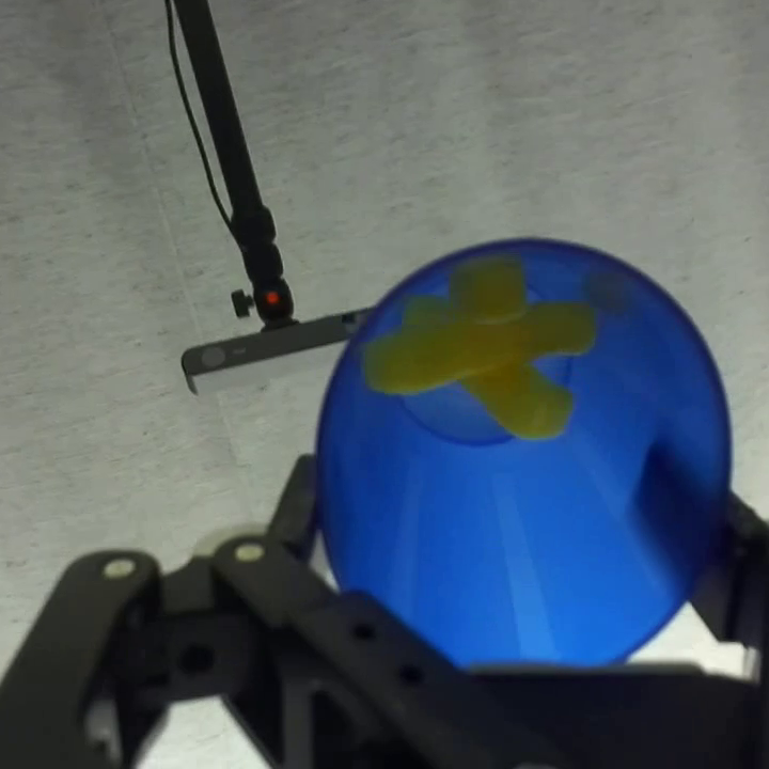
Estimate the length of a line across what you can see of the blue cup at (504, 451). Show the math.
Physical size ~ 7.2 cm
Endpoints: (316, 453), (730, 450)
Size in pixels = sqrt((730 - 316)**2 + (453 - 450)**2) = 414 px
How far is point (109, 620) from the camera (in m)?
0.101
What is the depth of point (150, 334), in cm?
102.5
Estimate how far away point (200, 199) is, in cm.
102.1
